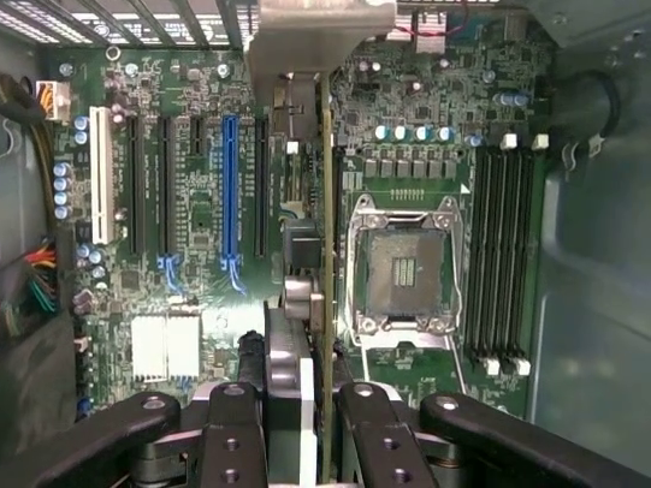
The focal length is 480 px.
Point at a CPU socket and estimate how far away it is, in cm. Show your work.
Pixel: (401, 296)
Endpoints: (399, 344), (403, 210)
Size in pixels = sqrt((403 - 399)^2 + (344 - 210)^2) = 134 px
Actual size ≈ 8.7 cm
Distance from the camera = focal length * actual size / size in pixels = 480 * 8.7 / 134 = 31.2 cm
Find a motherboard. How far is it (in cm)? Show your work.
Pixel: (182, 194)
Endpoints: (58, 209), (539, 217)
Size in pixels = sqrt((539 - 58)^2 + (217 - 209)^2) = 481 px
Actual size ≈ 31.5 cm
Distance from the camera = focal length * actual size / size in pixels = 480 * 31.5 / 481 = 31.4 cm
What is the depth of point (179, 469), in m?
0.093
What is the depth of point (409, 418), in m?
0.101
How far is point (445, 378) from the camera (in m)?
0.324
